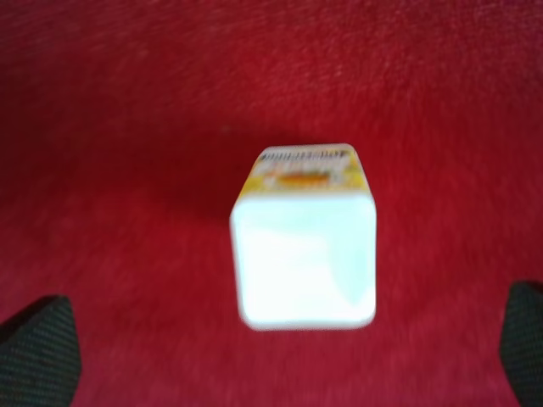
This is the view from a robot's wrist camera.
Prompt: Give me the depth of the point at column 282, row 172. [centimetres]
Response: 16.9 centimetres

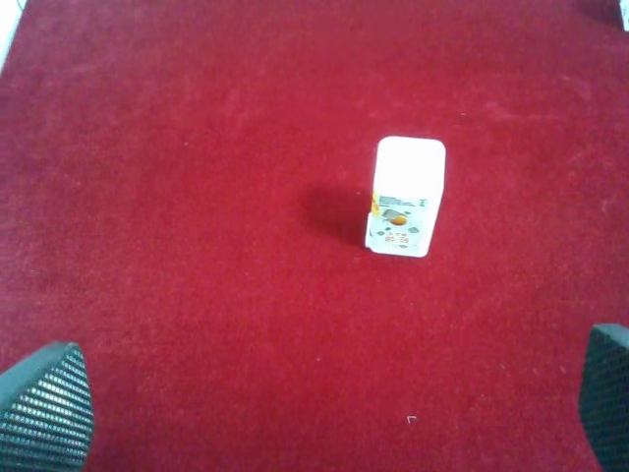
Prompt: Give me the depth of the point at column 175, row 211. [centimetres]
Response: 44.2 centimetres

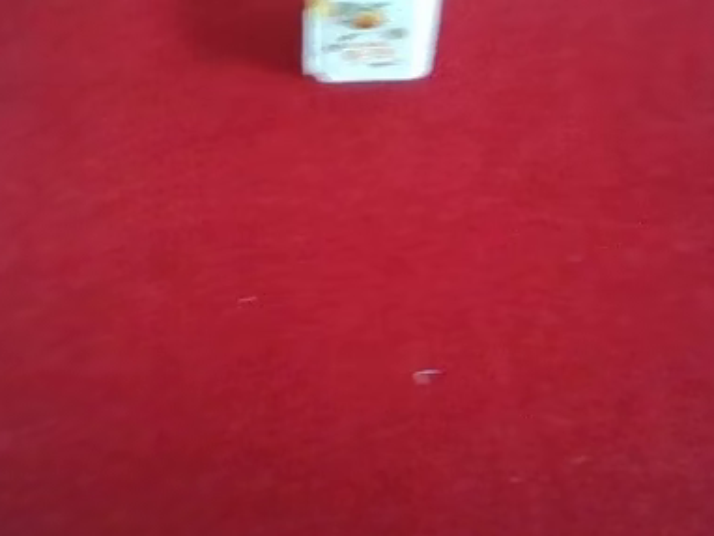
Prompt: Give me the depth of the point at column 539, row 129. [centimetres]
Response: 41.0 centimetres

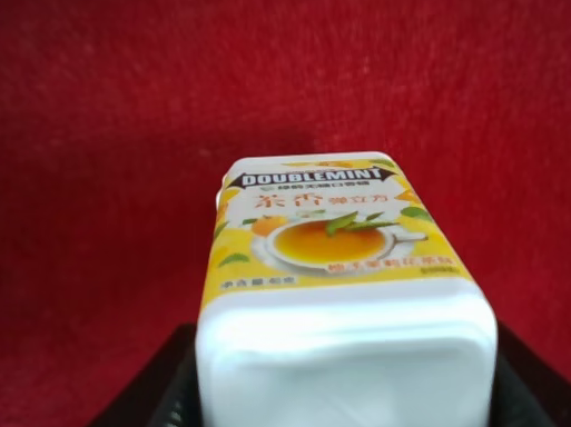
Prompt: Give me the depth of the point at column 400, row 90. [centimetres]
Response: 18.6 centimetres

